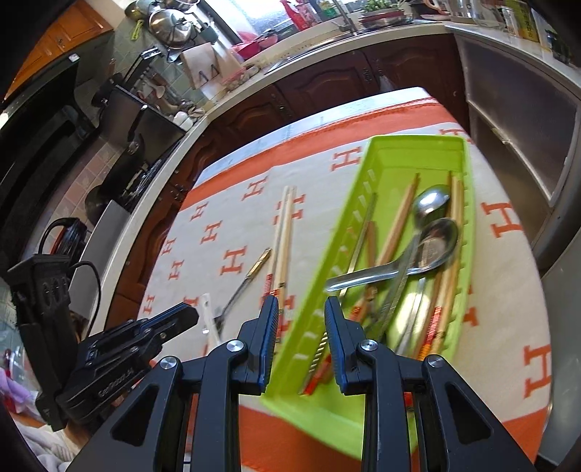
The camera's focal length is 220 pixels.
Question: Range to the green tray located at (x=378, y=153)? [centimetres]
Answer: 24.4 centimeters

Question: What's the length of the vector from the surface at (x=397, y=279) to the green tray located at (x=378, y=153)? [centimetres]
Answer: 16.2 centimeters

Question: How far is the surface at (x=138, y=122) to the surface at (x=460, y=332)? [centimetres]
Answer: 94.1 centimeters

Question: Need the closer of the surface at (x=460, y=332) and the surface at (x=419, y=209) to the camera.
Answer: the surface at (x=460, y=332)

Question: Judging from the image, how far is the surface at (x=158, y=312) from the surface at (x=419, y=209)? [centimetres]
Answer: 45.6 centimeters

